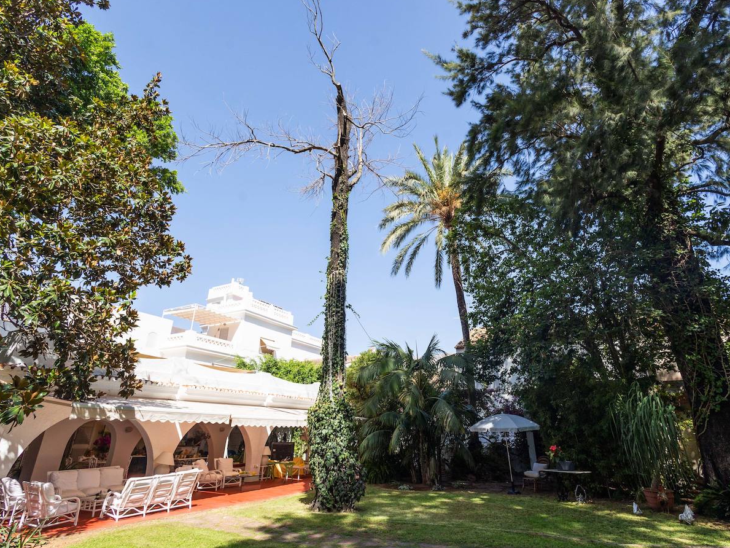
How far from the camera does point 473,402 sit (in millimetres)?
18140

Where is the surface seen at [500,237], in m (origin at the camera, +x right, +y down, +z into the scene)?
(6.17, -1.65, 18.50)

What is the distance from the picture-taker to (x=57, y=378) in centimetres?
935

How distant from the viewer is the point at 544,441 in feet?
48.9

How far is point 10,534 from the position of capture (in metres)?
7.29

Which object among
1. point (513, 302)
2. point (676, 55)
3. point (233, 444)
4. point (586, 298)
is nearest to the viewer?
point (676, 55)

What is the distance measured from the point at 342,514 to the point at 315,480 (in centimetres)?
111

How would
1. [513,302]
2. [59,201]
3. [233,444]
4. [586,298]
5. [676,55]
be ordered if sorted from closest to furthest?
[59,201], [676,55], [586,298], [513,302], [233,444]

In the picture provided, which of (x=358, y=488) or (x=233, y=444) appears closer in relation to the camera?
(x=358, y=488)

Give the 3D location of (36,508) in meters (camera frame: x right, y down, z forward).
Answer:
(-6.65, 4.77, 8.78)

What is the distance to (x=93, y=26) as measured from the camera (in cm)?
1748

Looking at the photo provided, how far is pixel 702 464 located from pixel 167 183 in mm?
22361

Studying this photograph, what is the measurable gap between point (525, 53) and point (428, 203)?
9895mm

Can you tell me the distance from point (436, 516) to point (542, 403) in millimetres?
6318

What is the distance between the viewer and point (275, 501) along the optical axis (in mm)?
12987

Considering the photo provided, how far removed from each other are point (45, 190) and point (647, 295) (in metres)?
15.2

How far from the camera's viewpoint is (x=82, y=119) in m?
11.4

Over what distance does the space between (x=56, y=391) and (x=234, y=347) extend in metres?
29.9

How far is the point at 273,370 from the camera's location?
34.2 metres

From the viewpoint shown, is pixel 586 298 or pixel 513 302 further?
pixel 513 302

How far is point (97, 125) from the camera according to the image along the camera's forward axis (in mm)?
10618

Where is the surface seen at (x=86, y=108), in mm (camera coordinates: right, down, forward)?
(-7589, -4522, 11733)

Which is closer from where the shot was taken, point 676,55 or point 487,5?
point 676,55
